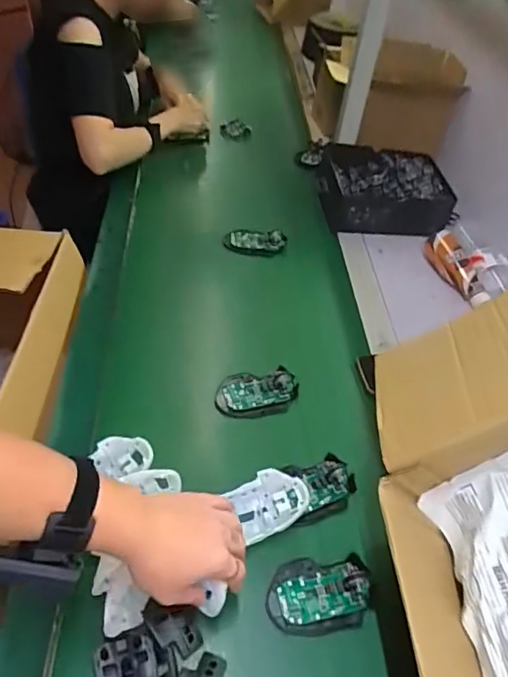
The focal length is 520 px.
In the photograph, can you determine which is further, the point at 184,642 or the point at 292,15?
the point at 292,15

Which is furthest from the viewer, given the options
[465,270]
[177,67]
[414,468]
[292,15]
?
[292,15]

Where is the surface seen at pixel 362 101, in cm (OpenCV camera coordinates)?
(21.0, -46.0, 101.3)

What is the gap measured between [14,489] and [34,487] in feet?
0.046

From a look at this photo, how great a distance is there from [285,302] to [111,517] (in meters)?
0.517

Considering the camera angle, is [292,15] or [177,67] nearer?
[177,67]

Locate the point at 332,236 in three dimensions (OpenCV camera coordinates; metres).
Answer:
(0.144, -0.189, 0.964)

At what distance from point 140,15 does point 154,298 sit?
96.0cm

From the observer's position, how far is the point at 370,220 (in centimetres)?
99.3

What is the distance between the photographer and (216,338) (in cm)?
82.7

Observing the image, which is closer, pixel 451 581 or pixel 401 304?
pixel 451 581

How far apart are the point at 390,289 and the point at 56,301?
65.5 cm

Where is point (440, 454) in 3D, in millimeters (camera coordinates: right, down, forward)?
(173, 107, 483)

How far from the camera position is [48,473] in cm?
38.7

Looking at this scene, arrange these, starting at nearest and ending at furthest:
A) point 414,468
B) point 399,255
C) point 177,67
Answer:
point 414,468 < point 399,255 < point 177,67

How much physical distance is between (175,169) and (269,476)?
81.0 centimetres

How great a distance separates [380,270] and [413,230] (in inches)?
3.82

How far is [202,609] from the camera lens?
0.504 m

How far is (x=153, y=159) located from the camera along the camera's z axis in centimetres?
114.4

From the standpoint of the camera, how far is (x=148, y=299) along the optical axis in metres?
0.882

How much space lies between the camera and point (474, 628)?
0.470 meters

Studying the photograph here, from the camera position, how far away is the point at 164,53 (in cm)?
156.1

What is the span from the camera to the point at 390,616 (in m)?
0.555
